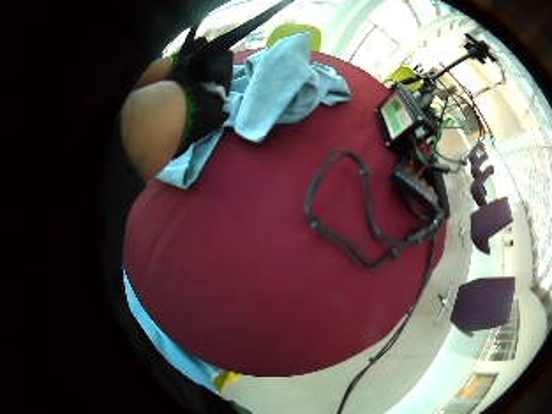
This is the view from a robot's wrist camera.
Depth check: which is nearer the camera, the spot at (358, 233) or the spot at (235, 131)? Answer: The spot at (358, 233)
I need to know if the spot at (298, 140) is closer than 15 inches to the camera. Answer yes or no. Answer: Yes
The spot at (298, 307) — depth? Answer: ~6.0 inches
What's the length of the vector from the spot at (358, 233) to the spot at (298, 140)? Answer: ~6.5 inches
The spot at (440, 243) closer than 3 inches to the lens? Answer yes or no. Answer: No
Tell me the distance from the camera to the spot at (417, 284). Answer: ~6.0 inches
